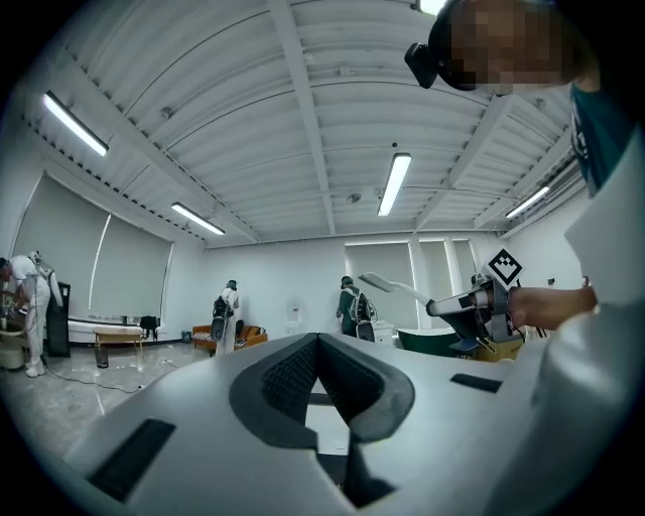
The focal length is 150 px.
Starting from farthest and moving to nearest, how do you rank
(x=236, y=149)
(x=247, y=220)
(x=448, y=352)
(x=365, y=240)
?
(x=365, y=240), (x=247, y=220), (x=448, y=352), (x=236, y=149)

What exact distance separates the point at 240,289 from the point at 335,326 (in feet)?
8.651

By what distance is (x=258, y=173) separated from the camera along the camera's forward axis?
1.946m

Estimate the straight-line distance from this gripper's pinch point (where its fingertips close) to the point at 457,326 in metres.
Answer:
0.275

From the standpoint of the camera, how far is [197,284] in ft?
12.677

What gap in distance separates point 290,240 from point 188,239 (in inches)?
122.88

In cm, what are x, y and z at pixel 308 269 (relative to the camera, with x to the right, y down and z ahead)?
(-33.4, 30.5, 367.5)

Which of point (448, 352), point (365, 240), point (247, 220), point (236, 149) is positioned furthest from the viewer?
point (365, 240)

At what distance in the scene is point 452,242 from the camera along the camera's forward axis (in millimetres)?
3404

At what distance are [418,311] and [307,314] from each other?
2611mm

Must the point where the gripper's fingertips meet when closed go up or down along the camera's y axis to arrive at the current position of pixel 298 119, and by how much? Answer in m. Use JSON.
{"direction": "up", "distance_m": 1.489}

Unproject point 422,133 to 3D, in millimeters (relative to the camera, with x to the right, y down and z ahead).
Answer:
(1178, -1458, 1292)

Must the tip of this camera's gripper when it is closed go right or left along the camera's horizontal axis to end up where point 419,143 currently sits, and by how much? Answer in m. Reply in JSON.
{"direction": "right", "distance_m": 1.202}

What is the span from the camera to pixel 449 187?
6.267ft

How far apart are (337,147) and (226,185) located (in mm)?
1814

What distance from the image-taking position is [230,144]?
55.70 inches

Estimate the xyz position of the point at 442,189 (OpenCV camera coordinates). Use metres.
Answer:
(1.911, -1.069, 1.922)

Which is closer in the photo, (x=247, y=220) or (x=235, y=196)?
(x=235, y=196)

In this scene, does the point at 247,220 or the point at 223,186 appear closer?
the point at 223,186

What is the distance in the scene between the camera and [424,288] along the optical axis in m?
3.212

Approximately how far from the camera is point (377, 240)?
371.1cm

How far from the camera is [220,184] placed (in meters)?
2.047

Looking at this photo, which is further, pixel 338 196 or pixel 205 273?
pixel 205 273

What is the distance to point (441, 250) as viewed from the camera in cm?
347.6

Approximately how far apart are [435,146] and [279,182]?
227.5cm

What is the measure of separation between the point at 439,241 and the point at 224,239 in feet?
20.337

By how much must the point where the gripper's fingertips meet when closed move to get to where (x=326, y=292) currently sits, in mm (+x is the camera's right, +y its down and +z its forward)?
(72, 777, 3353)
